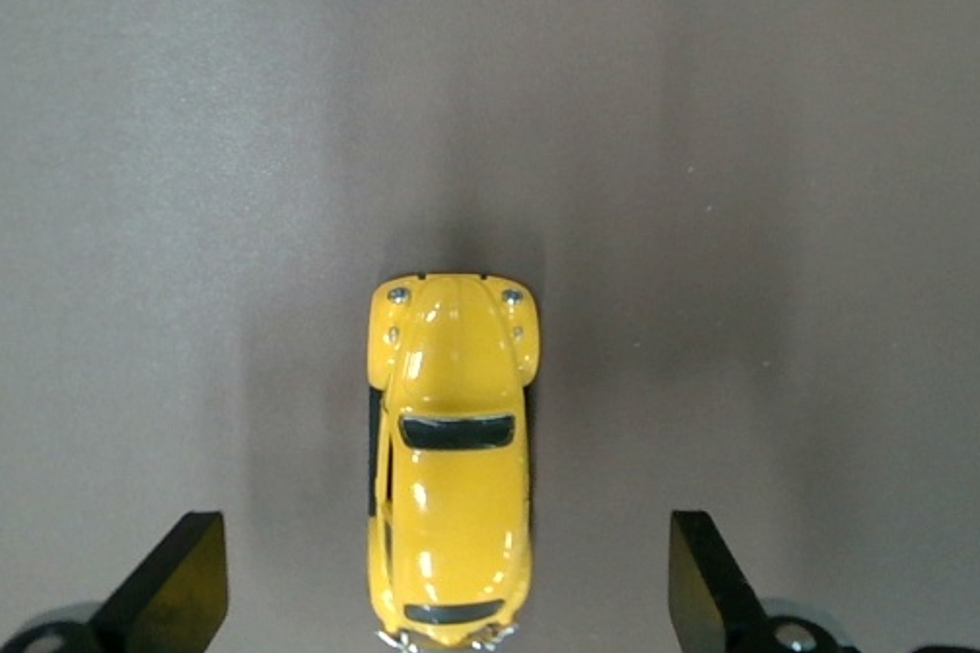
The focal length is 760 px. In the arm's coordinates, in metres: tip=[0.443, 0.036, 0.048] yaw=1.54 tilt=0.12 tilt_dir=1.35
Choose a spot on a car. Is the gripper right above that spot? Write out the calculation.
Car: pixel (450, 467)
Where the gripper would land: (442, 476)
Error right in the image ≈ 0.003 m
Error up in the image ≈ 0.001 m
Image right, in the arm's axes = (cos(yaw), sin(yaw)) = (cos(1.54), sin(1.54)) = (0.031, 1.000)
Image up, in the arm's axes = (-sin(yaw), cos(yaw)) = (-1.000, 0.031)
Move = error right * image right + error up * image up = 0.003 * (0.031, 1.000) + 0.001 * (-1.000, 0.031) = (-0.001, 0.003) m
Goal = tip + move = (0.443, 0.036) + (-0.001, 0.003) = (0.442, 0.039) m
Distance to move = sqrt((-0.001)^2 + 0.003^2) = 0.003 m
Lined up (within 0.02 m)? 0.003 < 0.02, so yes
